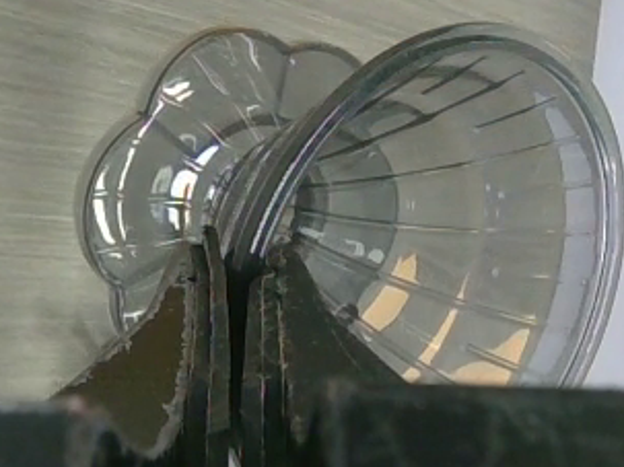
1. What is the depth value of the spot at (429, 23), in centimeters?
Somewhere near 58.5 cm.
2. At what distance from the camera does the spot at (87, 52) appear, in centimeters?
Close to 40.8 cm.
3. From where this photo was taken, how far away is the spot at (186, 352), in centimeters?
About 9.3 cm.
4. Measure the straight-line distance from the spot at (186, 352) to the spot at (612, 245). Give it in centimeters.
Approximately 12.8 cm.
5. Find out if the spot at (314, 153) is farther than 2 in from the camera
yes
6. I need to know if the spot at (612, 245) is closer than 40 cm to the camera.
yes
